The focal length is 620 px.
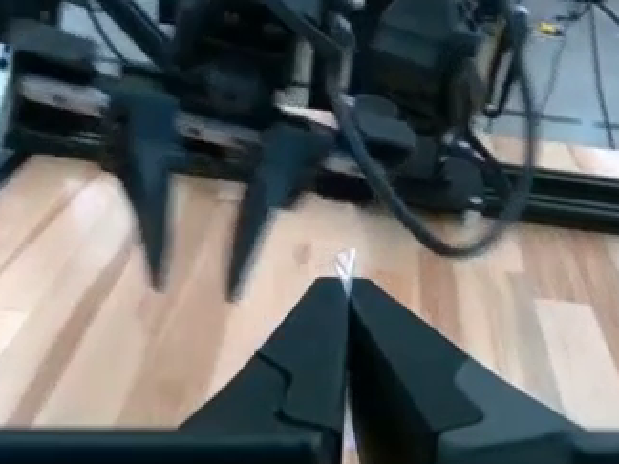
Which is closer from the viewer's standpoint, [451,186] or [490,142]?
[451,186]

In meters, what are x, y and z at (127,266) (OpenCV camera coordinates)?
(-0.138, 0.026, 0.466)

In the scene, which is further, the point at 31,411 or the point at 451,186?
the point at 451,186

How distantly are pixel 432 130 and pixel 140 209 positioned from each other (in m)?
0.35

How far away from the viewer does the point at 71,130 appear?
0.970 feet

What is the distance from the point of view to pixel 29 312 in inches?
16.40

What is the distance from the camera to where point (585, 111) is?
3.05 metres

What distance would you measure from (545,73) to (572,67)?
9.10 inches

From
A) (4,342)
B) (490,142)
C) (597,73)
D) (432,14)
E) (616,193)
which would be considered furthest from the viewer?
(597,73)

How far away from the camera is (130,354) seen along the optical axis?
1.302 feet

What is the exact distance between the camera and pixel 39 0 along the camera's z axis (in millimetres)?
505

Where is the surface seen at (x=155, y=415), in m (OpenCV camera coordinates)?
(-0.090, 0.106, 0.362)

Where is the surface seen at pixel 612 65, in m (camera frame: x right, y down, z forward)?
(1.764, -0.972, 3.627)

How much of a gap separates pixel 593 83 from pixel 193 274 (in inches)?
135.20

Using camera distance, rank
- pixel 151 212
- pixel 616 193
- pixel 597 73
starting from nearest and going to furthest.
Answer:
1. pixel 151 212
2. pixel 616 193
3. pixel 597 73

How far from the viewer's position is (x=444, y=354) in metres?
0.08

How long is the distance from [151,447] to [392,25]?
0.50m

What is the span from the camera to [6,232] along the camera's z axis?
1.582 feet

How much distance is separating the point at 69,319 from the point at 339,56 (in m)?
0.27

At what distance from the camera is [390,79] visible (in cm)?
50.9

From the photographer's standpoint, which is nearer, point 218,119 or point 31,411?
point 218,119

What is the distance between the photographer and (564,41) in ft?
12.83
